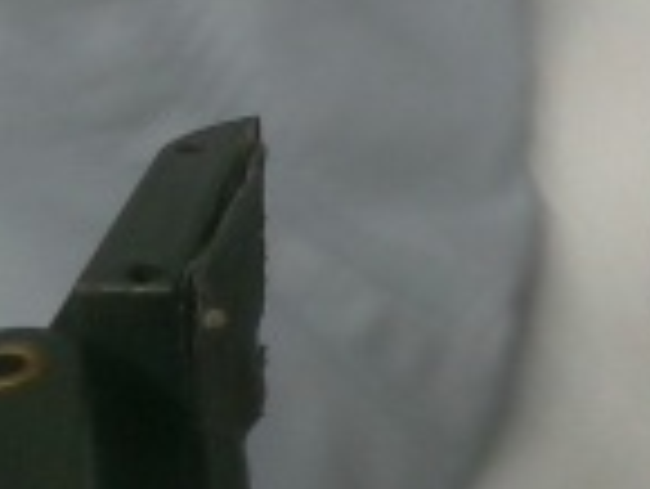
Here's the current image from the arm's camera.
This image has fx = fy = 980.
- Point (230, 226) closer than point (374, 118)?
= Yes.
- Based on this photo, what's the distance between point (558, 302) and point (230, 226)? Measure in mm. Just the number.
= 149
- need distance point (172, 105) to point (446, 168)
Measure in mm. Just the number.
= 70
